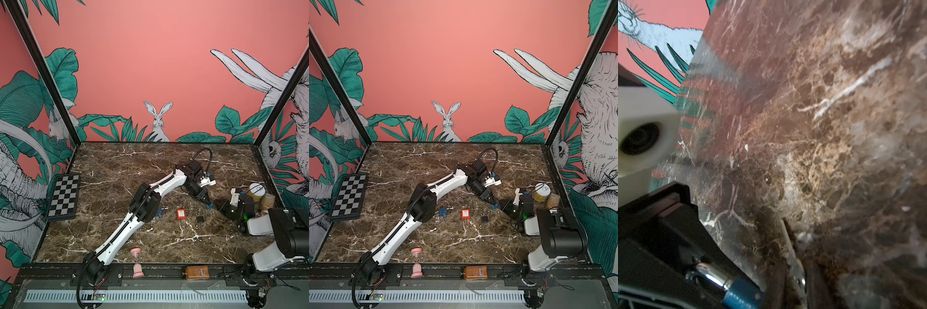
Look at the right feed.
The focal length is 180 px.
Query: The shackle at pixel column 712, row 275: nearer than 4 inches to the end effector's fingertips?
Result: yes
